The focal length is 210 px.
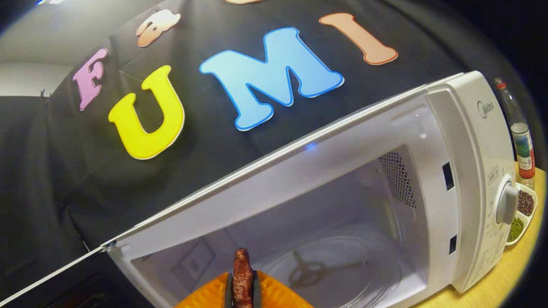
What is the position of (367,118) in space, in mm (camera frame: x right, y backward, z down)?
(60, -123, -28)

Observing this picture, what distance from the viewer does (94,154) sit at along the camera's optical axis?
0.608m

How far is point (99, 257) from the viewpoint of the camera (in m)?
0.118

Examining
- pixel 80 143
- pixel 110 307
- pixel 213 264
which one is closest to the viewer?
pixel 110 307

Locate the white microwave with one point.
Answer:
(472,163)

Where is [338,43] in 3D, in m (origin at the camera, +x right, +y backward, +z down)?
(0.219, -0.567, -0.419)

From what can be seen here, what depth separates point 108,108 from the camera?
62.7 cm

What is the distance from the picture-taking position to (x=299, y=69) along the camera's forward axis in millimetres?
571

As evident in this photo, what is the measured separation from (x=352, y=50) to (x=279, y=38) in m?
0.233

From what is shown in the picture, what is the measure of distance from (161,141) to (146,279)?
0.544 metres

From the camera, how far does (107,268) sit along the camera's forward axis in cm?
11.7

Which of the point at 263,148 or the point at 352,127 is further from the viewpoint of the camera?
the point at 263,148

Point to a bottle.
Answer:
(520, 138)

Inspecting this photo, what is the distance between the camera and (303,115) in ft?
1.845

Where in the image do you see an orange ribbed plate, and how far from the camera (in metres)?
(288, 307), 0.076 metres

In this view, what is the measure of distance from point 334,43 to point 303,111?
1.022ft

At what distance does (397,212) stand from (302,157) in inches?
6.42

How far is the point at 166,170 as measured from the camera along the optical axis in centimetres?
58.7

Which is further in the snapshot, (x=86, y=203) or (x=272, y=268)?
(x=86, y=203)

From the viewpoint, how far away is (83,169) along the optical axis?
1.966 feet
